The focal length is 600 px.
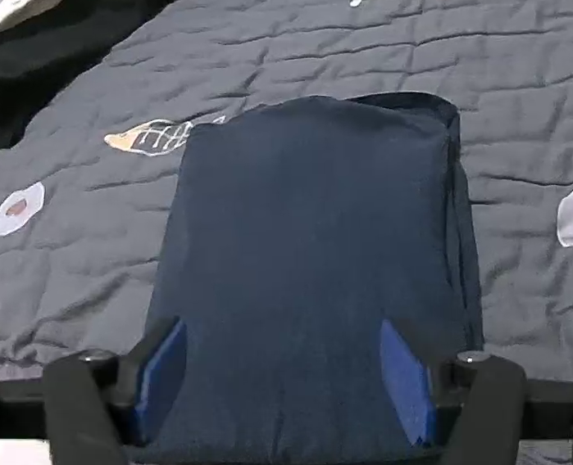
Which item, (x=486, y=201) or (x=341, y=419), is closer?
(x=341, y=419)

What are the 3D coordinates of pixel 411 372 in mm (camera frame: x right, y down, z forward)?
(21, 24, 102)

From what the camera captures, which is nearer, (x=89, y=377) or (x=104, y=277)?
(x=89, y=377)

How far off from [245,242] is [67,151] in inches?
11.56

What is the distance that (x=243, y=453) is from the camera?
367mm

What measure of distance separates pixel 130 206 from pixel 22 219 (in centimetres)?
13.6

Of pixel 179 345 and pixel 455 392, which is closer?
pixel 455 392

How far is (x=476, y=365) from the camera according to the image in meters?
0.09

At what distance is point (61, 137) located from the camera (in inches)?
26.11

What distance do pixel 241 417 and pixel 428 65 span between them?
37.8 cm

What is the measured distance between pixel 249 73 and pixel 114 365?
1.855ft

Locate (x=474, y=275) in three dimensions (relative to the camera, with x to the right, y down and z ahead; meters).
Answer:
(0.128, 0.031, 0.403)

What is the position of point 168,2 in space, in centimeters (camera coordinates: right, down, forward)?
(-16.5, -31.9, 79.4)

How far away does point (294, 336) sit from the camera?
39.4cm

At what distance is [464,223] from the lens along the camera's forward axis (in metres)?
0.43

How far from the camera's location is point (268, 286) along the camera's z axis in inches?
16.80

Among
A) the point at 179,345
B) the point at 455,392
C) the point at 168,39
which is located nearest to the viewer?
the point at 455,392

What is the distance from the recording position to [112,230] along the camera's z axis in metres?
0.54

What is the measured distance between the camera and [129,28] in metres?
0.77

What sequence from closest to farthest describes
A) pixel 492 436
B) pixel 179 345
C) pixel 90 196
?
pixel 492 436 → pixel 179 345 → pixel 90 196

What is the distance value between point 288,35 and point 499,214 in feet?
1.14

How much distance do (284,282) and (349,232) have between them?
0.188ft

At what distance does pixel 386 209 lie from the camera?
0.43 meters
